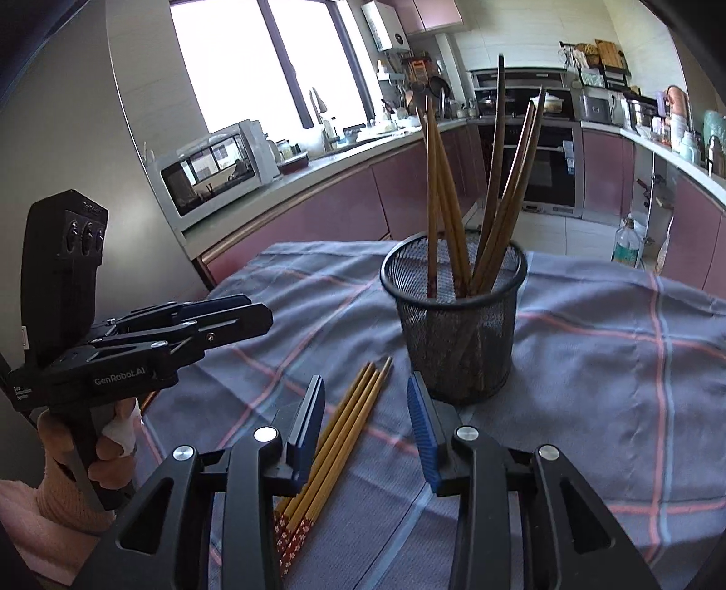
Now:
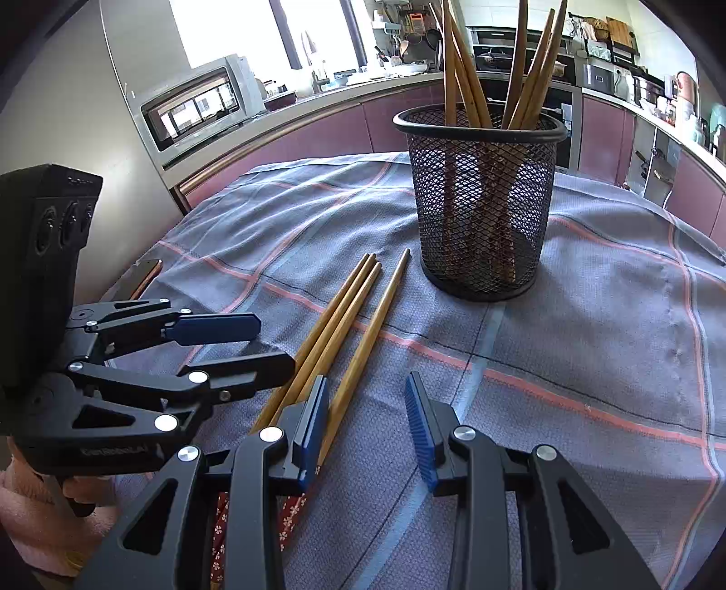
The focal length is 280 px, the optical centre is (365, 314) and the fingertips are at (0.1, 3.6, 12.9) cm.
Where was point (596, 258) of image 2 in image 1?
[567, 350]
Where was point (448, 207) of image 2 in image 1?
[430, 333]
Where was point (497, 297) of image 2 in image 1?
[469, 402]
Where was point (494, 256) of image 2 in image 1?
[465, 371]
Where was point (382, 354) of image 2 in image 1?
[375, 450]
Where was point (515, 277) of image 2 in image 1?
[484, 387]
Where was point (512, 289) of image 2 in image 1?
[482, 395]
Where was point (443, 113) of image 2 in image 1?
[426, 249]
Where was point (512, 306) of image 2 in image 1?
[481, 409]
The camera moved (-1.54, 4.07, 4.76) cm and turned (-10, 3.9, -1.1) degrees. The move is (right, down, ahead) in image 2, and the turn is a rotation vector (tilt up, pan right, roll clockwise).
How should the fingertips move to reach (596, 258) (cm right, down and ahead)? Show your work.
Match in image 1: (567, 350)
Lens distortion: too large to triangulate
Depth: about 14.5 cm
Right of the camera: about 16.5 cm
Down from the camera: about -4.0 cm
From the fingertips = (right, down, depth) - fingertips = (16.5, -4.0, 14.5) - (0.1, 3.6, 12.9) = (16.4, -7.6, 1.6) cm
Between the fingers? no
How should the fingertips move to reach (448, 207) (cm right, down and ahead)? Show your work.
Match in image 1: (430, 333)
Lens distortion: too large to triangulate
Depth: about 12.1 cm
Right of the camera: about 4.0 cm
Down from the camera: about -5.0 cm
From the fingertips = (right, down, depth) - fingertips = (4.0, -5.0, 12.1) - (0.1, 3.6, 12.9) = (3.9, -8.6, -0.8) cm
Between the fingers? no
